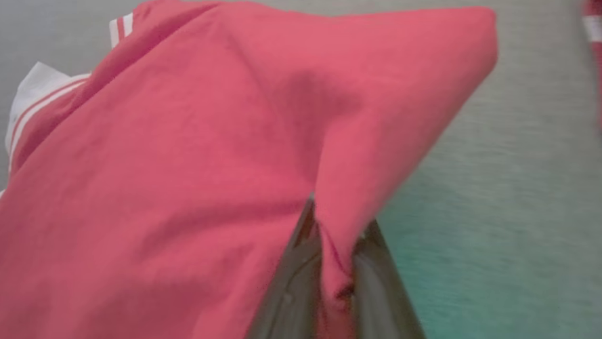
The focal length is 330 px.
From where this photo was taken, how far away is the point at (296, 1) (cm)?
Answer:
~23.3cm
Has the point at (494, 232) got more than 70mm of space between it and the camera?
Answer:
Yes
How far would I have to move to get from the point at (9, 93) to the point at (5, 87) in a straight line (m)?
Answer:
~0.009m
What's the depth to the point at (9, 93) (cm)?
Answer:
~23.3cm
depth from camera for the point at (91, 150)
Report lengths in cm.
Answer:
~14.8cm
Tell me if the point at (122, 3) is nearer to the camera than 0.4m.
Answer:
Yes
